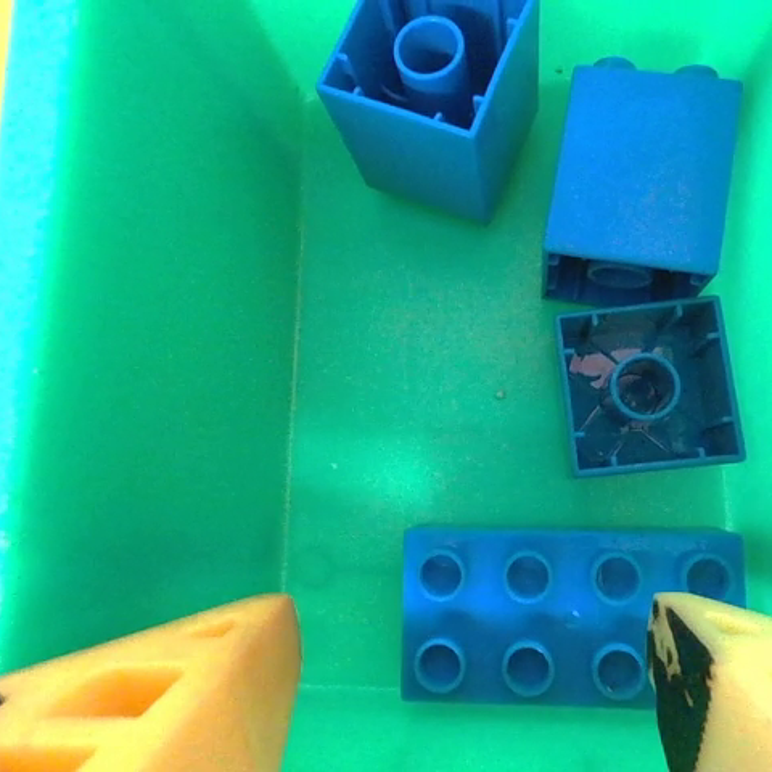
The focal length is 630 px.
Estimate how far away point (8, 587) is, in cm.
7.7
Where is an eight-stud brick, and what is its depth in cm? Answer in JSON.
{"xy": [571, 636], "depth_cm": 12.8}
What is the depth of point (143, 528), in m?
0.103
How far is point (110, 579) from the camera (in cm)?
9.5
